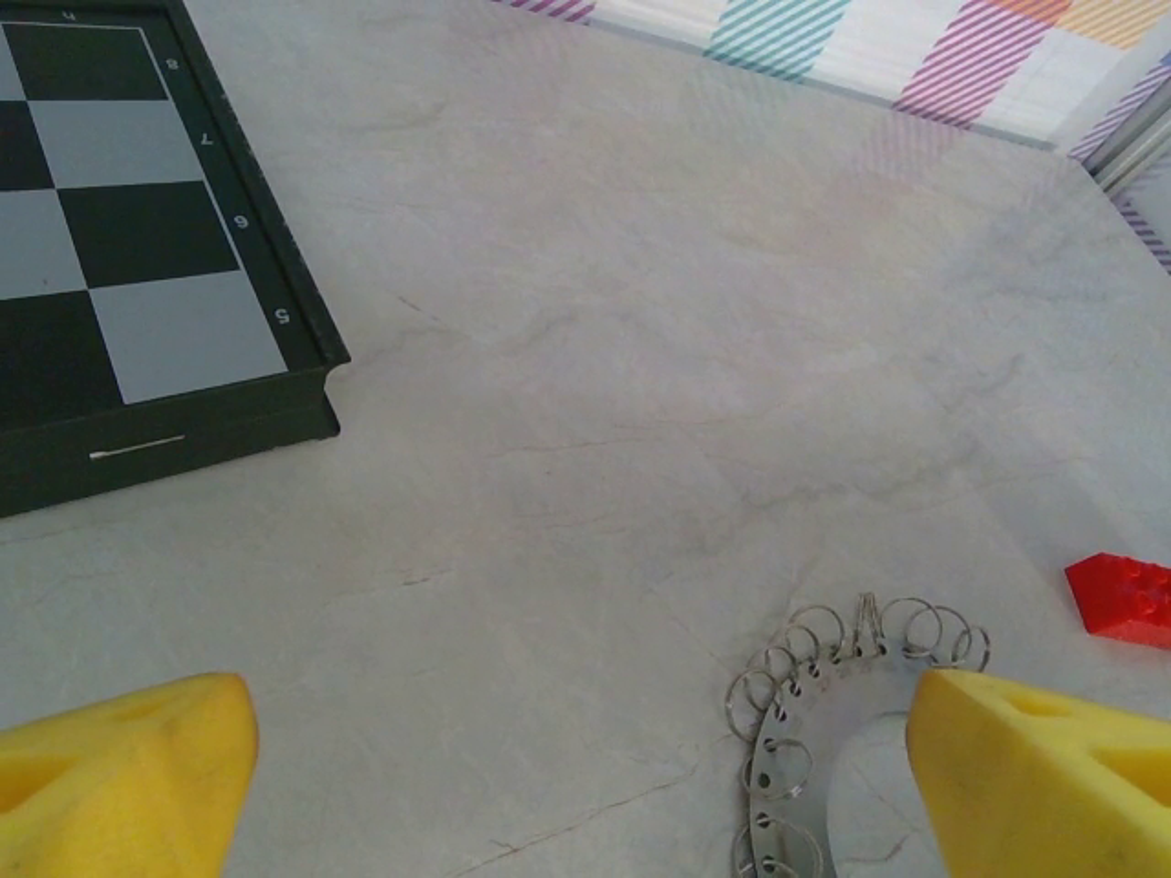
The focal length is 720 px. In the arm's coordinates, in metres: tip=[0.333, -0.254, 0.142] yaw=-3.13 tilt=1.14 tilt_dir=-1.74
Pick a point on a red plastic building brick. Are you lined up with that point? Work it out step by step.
Red plastic building brick: at (1120, 593)
Going straight down, the gripper lands at: (409, 845)
Error right in the picture ≈ 0.283 m
Error up in the picture ≈ 0.103 m
Picture right, in the arm's axes = (cos(yaw), sin(yaw)) = (cos(-3.13), sin(-3.13)) = (-1.000, -0.012)
Picture up, in the arm's axes = (-sin(yaw), cos(yaw)) = (0.012, -1.000)
Move = error right × picture right + error up × picture up = 0.283 × (-1.000, -0.012) + 0.103 × (0.012, -1.000) = (-0.282, -0.106) m
New position = tip + move = (0.333, -0.254) + (-0.282, -0.106) = (0.051, -0.360) m
Length of the move = √((-0.282)² + (-0.106)²) = 0.301 m
Lined up (within 0.02 m)? 0.301 ≥ 0.02, so no
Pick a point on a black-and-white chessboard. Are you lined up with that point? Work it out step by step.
Black-and-white chessboard: at (156, 288)
Going straight down, the gripper lands at: (409, 845)
Error right in the picture ≈ -0.097 m
Error up in the picture ≈ 0.128 m
Picture right, in the arm's axes = (cos(yaw), sin(yaw)) = (cos(-3.13), sin(-3.13)) = (-1.000, -0.012)
Picture up, in the arm's axes = (-sin(yaw), cos(yaw)) = (0.012, -1.000)
Move = error right × picture right + error up × picture up = -0.097 × (-1.000, -0.012) + 0.128 × (0.012, -1.000) = (0.099, -0.127) m
New position = tip + move = (0.333, -0.254) + (0.099, -0.127) = (0.432, -0.381) m
Length of the move = √(0.099² + (-0.127)²) = 0.161 m
Lined up (within 0.02 m)? 0.161 ≥ 0.02, so no
